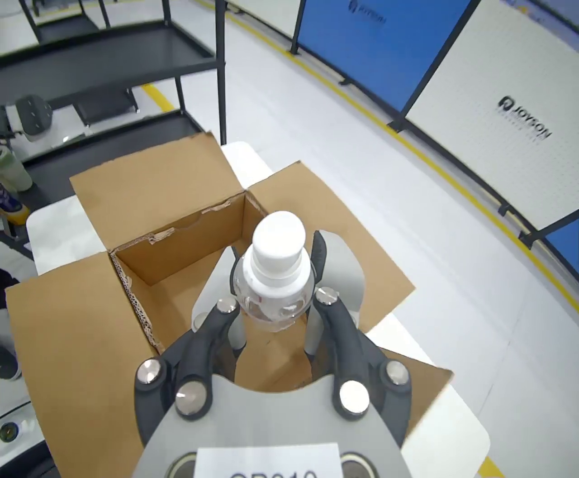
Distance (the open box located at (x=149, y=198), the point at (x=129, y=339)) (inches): 7.7
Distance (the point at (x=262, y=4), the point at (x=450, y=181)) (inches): 110.4
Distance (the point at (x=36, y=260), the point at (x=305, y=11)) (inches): 117.8
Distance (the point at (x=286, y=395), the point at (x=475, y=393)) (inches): 59.8
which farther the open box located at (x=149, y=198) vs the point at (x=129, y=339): open box located at (x=149, y=198)
